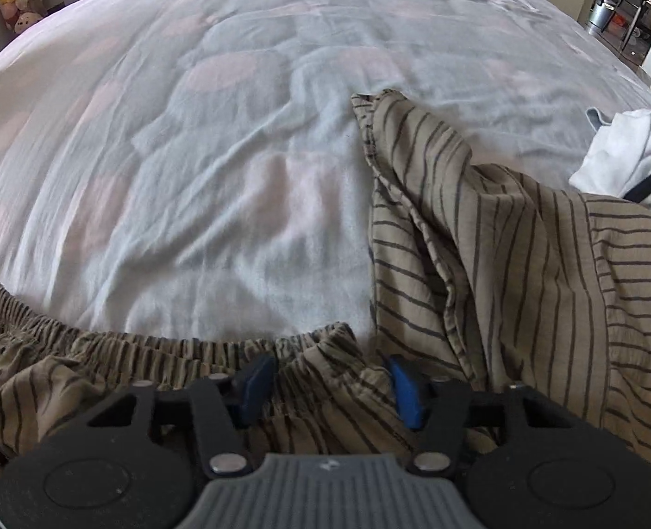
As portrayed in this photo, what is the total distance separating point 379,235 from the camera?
7.12 inches

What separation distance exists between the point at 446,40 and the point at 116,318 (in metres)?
0.413

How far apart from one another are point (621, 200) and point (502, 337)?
0.483ft

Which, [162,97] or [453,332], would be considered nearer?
[453,332]

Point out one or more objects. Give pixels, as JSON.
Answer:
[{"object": "doorway", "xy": [634, 10]}]

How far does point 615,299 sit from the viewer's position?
5.84 inches

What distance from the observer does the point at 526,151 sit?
0.230 m

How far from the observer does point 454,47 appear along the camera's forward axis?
311 millimetres

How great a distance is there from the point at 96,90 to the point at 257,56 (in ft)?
0.618

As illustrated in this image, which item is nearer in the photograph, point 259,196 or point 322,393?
point 322,393

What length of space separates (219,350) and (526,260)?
0.504 ft

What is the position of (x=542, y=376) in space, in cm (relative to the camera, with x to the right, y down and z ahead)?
(10.4, 5.3, 13.6)

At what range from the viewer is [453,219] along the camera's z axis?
0.156 m

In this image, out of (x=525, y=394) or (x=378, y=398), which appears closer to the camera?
(x=525, y=394)

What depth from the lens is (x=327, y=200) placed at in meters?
0.202

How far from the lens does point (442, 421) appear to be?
6.9 centimetres

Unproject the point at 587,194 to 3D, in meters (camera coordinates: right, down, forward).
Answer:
(0.177, -0.050, 0.182)

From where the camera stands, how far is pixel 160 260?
18.2 cm
